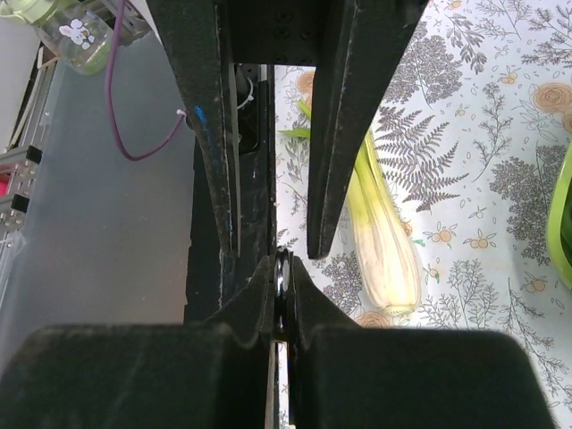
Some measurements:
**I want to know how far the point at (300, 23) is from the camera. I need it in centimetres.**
Roughly 12.0cm from the viewpoint.

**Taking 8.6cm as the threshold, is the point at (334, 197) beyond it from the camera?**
yes

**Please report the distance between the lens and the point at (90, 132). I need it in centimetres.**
That's 67.5cm.

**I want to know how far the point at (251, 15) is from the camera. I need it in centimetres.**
I'd say 11.7cm.

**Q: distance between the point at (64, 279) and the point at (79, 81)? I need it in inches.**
Estimated: 17.6in.

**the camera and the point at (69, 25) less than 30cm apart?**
no

